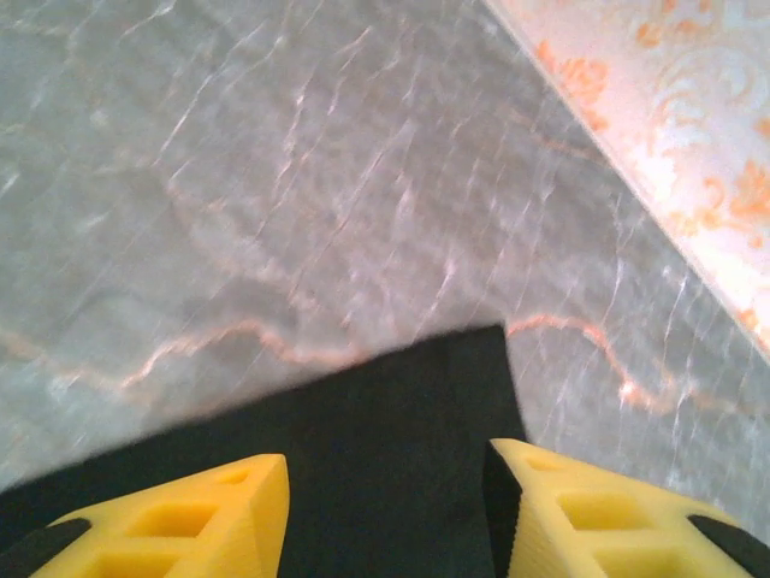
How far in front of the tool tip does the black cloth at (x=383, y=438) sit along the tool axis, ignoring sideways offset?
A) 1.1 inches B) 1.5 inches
B

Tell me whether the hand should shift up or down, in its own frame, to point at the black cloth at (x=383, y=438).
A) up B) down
B

